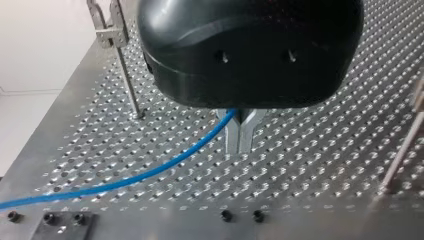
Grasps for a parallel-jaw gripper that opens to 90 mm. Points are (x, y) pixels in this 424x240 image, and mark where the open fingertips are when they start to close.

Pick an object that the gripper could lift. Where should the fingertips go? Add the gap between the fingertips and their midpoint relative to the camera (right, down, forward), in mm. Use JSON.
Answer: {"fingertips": [[125, 199], [133, 171]], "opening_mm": 35, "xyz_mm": [-90, 62, 323]}

